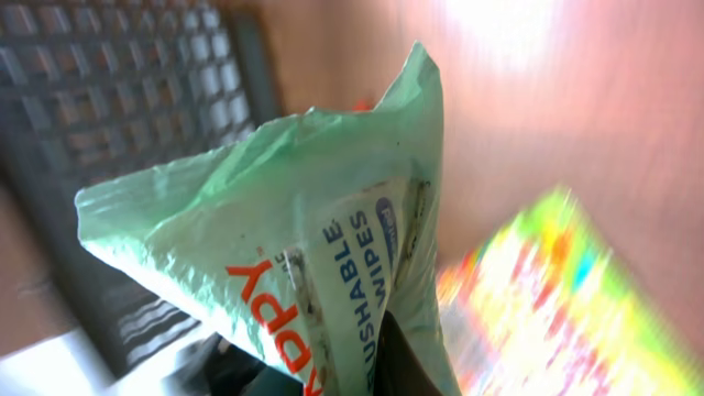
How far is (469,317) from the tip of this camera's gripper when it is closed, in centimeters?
18.5

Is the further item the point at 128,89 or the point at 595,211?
the point at 128,89

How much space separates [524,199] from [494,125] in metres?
0.05

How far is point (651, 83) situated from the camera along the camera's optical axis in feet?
0.51

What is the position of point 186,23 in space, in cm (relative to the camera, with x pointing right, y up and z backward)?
(-16.6, 17.8, -36.3)

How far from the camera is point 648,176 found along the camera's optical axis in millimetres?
167

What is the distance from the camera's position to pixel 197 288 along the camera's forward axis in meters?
0.07

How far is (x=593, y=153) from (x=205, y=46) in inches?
14.35

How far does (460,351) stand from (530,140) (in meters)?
0.16

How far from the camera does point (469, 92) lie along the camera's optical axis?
22.6 cm

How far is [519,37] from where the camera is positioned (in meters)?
0.19

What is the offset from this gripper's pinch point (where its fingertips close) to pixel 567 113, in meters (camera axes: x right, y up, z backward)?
(0.115, 0.078, -0.091)

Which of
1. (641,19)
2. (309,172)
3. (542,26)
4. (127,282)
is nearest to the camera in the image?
(309,172)

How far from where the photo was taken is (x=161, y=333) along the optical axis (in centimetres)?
38.6

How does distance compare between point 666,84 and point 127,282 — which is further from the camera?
point 127,282

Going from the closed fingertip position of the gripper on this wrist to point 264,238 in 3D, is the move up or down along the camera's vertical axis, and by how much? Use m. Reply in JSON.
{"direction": "up", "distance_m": 0.026}

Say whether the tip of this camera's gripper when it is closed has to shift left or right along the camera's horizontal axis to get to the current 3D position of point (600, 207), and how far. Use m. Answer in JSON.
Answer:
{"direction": "right", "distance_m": 0.134}

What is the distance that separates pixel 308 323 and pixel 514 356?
0.22 m

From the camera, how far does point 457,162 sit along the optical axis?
0.25 metres

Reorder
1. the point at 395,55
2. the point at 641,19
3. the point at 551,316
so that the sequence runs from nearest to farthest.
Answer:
the point at 641,19 < the point at 551,316 < the point at 395,55

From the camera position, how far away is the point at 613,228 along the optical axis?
0.611 feet

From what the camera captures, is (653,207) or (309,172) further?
(653,207)

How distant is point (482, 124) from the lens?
227 mm

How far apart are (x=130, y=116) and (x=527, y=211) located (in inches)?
13.82

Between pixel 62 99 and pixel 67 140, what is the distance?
0.113 ft

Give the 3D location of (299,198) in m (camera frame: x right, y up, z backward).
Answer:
(-0.010, 0.000, -0.076)

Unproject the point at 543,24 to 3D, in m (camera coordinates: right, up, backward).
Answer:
(0.099, 0.088, -0.180)
